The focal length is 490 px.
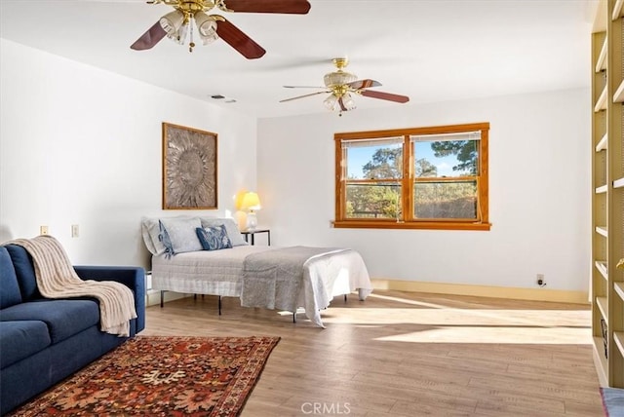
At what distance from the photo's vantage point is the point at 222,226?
19.3ft

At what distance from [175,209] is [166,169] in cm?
50

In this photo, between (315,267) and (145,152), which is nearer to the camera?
(315,267)

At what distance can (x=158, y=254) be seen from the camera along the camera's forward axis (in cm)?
523

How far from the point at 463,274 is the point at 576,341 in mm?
2246

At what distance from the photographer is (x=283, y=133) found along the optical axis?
7324mm

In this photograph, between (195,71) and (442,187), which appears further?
(442,187)

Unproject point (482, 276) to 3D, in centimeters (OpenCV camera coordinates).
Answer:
(213, 85, 607)

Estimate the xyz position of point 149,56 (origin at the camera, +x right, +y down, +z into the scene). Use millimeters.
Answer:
(-1484, -1386, 4438)

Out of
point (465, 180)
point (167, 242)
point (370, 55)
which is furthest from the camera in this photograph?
point (465, 180)

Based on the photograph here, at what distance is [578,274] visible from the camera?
559cm

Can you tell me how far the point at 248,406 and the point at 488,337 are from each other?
2.31 meters

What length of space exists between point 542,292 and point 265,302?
132 inches

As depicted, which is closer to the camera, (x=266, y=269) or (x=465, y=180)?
(x=266, y=269)

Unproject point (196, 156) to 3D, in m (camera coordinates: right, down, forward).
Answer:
(-1.46, -0.66, 6.14)

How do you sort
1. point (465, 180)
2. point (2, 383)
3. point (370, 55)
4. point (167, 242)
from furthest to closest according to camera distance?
point (465, 180), point (167, 242), point (370, 55), point (2, 383)

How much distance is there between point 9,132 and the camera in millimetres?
3996

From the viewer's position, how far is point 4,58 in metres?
3.95

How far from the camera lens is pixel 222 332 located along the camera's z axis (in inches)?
168

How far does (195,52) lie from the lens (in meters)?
4.29

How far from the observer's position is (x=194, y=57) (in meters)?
4.45

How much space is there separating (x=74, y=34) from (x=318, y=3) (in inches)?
79.0

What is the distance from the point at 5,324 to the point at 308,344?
6.92ft
